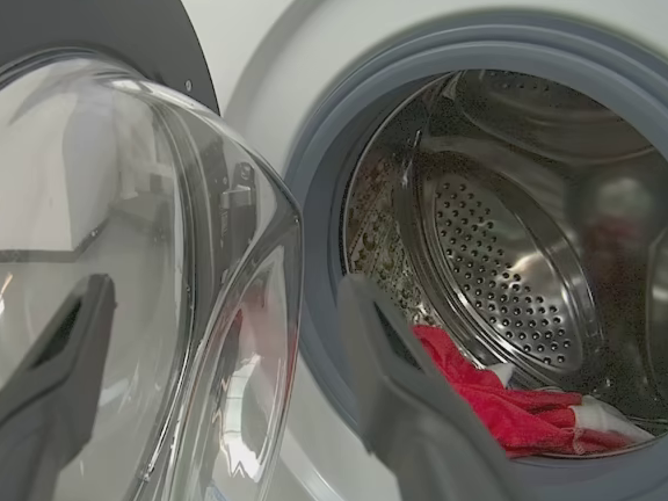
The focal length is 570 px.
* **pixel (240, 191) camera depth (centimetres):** 27.8
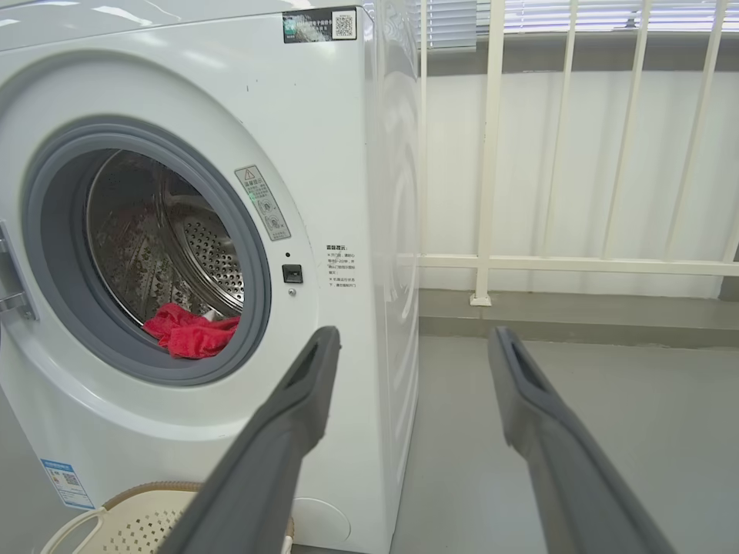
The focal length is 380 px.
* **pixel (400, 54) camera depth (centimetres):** 48.6
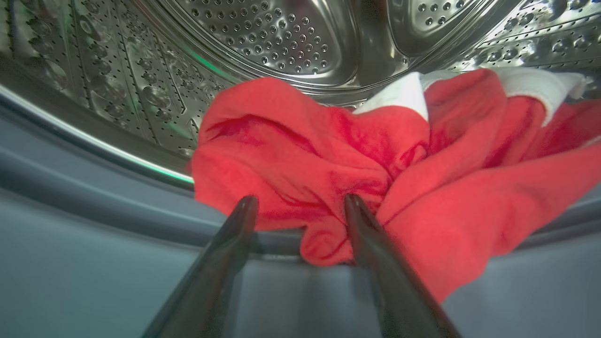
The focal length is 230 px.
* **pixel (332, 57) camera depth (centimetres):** 33.6
